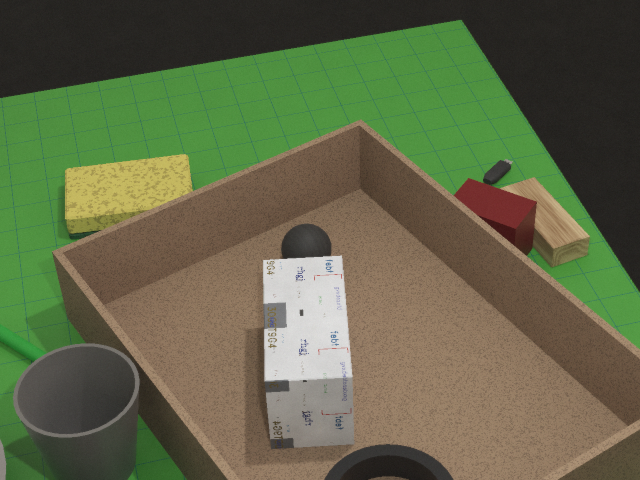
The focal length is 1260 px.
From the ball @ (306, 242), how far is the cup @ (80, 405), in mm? 234 mm
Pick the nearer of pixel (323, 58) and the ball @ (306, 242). the ball @ (306, 242)
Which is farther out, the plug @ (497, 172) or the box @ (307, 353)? the plug
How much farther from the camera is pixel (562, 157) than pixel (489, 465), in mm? 1712 mm
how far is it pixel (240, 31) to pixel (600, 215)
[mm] 1036 mm
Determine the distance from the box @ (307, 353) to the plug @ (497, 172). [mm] 343 mm
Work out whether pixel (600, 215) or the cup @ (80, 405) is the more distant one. pixel (600, 215)
